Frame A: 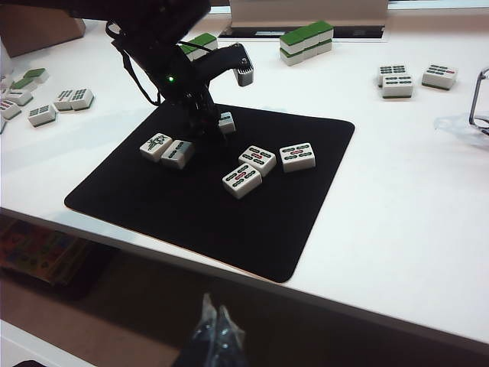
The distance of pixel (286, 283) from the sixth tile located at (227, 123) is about 28.0 centimeters.
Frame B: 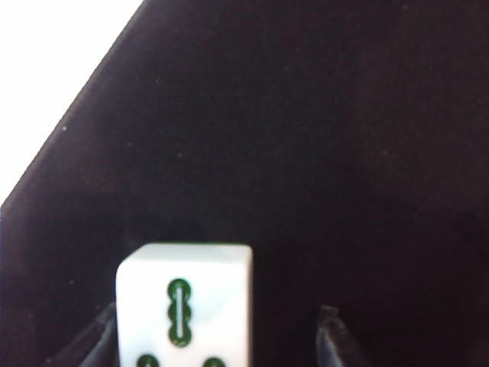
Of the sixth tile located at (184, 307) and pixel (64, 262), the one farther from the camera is pixel (64, 262).
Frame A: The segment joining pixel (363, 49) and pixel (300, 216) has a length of 42.9 centimeters.
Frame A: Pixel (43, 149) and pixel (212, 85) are 33.1 centimeters apart.
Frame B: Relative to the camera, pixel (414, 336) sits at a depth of 10.2 centimeters.
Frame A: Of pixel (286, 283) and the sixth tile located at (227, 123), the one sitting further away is the sixth tile located at (227, 123).
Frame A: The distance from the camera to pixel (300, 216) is 43.0 centimeters.
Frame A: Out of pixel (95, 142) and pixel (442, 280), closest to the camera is pixel (442, 280).
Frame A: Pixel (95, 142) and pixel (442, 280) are 56.3 centimeters apart.
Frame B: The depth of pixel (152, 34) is 9.9 centimeters.
